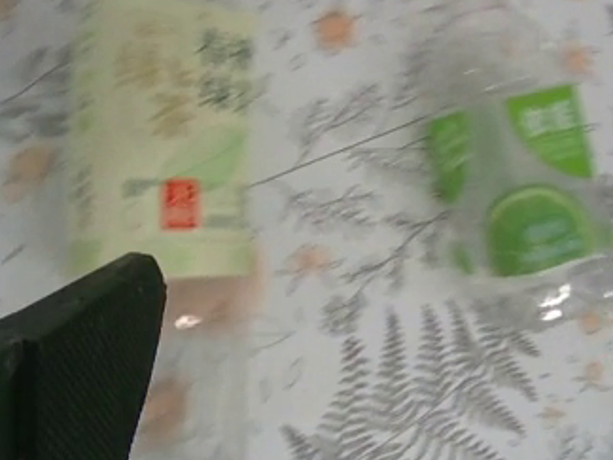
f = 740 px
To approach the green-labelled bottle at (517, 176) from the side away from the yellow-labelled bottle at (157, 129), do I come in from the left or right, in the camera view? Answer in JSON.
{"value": "right"}
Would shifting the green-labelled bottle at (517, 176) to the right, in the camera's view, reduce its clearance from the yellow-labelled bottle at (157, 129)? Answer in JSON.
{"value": "no"}
